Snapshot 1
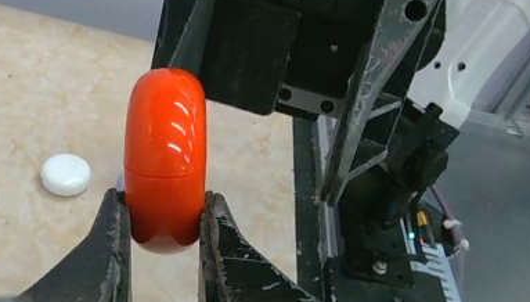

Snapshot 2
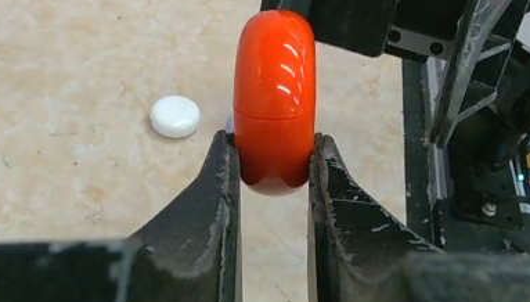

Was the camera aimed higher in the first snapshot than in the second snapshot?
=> yes
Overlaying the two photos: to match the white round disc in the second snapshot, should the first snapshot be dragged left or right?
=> right
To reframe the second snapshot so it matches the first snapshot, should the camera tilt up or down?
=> up
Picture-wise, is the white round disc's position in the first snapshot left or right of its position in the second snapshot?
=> left
